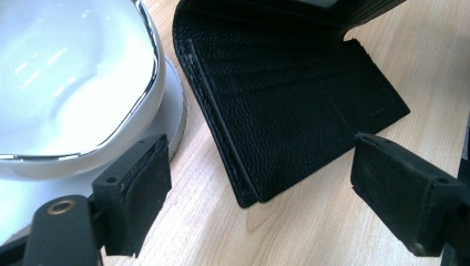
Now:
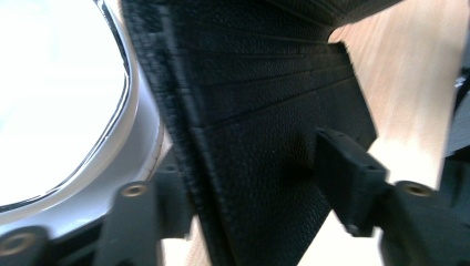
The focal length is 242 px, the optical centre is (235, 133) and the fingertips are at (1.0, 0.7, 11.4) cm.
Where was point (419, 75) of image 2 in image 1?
[434, 69]
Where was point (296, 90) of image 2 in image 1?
[297, 77]
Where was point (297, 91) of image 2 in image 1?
[298, 78]
